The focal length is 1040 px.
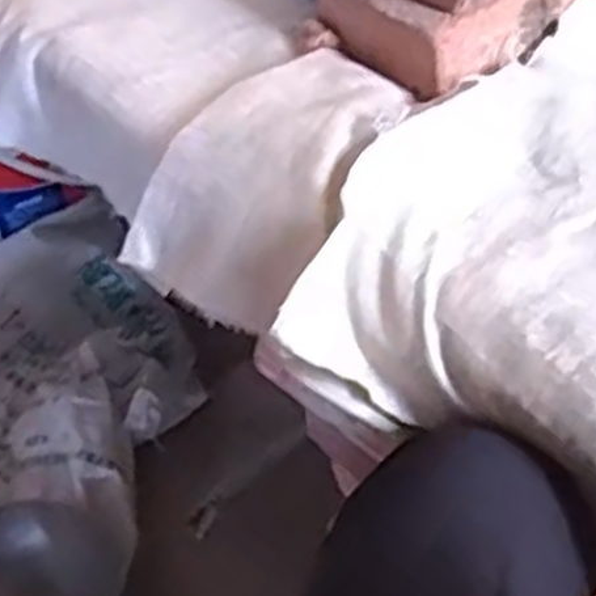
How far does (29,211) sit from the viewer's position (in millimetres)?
1123

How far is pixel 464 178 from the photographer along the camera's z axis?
557mm

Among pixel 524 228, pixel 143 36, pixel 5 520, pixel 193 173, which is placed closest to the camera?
pixel 524 228

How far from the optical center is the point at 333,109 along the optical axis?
57.7cm

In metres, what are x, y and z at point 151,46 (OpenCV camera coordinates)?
(-0.095, -0.163, 0.669)

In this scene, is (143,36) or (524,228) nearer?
(524,228)

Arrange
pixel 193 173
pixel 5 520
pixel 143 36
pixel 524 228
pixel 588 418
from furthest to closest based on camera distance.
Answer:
pixel 5 520
pixel 143 36
pixel 193 173
pixel 524 228
pixel 588 418

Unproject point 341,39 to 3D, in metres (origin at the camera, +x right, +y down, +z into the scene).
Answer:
(0.027, -0.164, 0.650)

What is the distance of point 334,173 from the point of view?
1.805ft

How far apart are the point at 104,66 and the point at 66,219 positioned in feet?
1.635

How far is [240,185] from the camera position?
573mm

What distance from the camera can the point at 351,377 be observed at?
1.715 feet

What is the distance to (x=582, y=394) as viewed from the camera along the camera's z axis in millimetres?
471

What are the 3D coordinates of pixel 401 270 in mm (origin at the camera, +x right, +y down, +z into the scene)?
(53, -14, 531)

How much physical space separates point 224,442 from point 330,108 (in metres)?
0.543

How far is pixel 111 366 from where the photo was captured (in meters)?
1.089

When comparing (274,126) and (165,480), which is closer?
(274,126)

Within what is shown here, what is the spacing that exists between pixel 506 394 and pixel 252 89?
23.8 centimetres

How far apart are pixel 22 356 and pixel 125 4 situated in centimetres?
57.4

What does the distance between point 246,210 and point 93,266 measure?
0.634 m

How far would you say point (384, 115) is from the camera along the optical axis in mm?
567

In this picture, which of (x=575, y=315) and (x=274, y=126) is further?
(x=274, y=126)

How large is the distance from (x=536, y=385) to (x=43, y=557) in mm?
593
